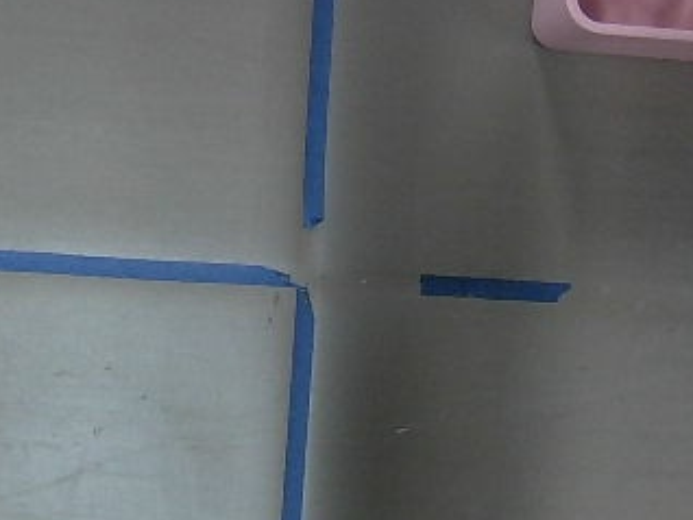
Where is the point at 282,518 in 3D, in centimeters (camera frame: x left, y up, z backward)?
(3.3, -13.2, -50.8)

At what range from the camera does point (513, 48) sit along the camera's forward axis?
496mm

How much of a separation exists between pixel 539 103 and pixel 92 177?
0.220 metres

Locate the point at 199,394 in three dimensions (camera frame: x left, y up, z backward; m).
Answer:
(0.074, -0.068, -0.502)

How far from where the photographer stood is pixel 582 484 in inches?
20.23

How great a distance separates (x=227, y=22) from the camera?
48.9cm

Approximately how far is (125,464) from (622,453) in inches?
9.89

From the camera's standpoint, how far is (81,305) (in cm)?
49.6

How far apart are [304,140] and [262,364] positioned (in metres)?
0.113

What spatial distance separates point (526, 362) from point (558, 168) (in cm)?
9.7

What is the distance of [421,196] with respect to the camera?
500mm

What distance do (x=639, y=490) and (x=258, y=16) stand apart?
0.304m

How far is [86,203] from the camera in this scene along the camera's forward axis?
0.492 meters

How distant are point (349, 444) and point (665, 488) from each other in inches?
6.38

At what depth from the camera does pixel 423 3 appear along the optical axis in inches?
19.39

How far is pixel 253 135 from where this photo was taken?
1.619ft

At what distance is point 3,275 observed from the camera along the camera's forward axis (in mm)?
493

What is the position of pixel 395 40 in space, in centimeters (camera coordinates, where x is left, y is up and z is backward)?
(-2.3, 10.6, -49.3)
